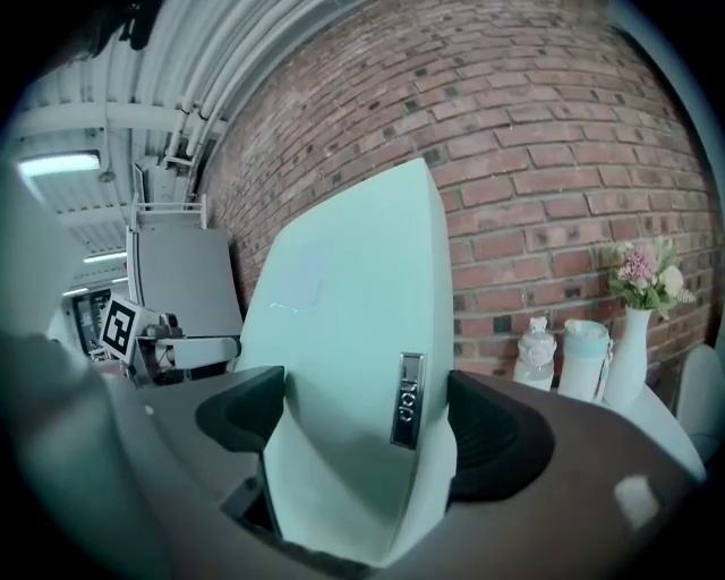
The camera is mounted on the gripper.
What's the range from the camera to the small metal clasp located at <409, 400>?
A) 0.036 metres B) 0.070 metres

B

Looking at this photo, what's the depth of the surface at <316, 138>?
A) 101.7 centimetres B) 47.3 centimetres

B

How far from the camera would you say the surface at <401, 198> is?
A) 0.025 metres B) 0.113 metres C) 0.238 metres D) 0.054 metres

B

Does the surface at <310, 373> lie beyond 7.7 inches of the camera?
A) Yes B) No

B

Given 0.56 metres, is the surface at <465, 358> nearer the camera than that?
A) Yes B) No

A

